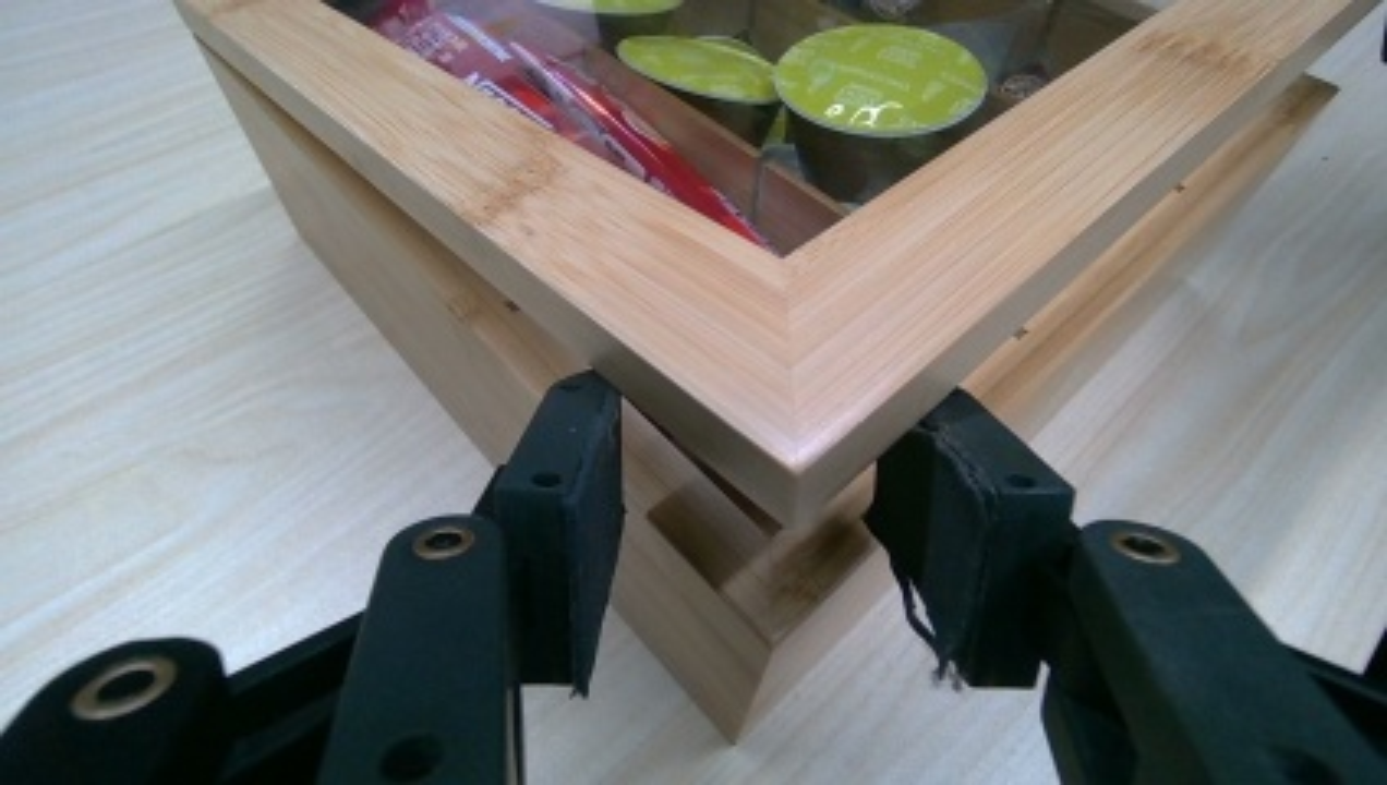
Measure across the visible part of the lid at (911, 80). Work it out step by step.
Real size: about 5.3 cm
Opposite edges: (776, 80), (986, 80)
Apparent size = 986 - 776 = 210 px
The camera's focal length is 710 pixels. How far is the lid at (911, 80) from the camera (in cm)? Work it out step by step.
Depth = focal length * real size / apparent size = 710 * 5.3 / 210 = 17.9 cm
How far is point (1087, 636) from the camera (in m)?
0.06
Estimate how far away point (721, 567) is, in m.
0.11
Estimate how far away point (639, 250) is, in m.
0.09
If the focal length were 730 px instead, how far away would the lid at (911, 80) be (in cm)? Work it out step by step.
Depth = focal length * real size / apparent size = 730 * 5.3 / 210 = 18.4 cm
